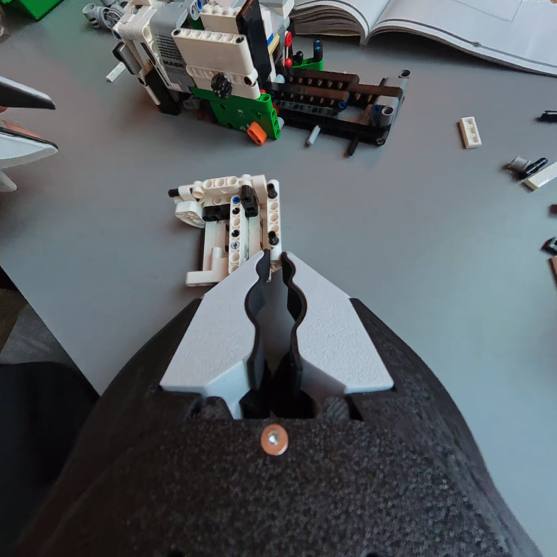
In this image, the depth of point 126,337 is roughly 0.16m.
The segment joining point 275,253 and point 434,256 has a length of 0.10m.
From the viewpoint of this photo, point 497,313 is 0.13m away.
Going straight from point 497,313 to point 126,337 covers 0.23m.
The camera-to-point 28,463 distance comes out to 0.19m.
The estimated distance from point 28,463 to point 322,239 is 0.29m.
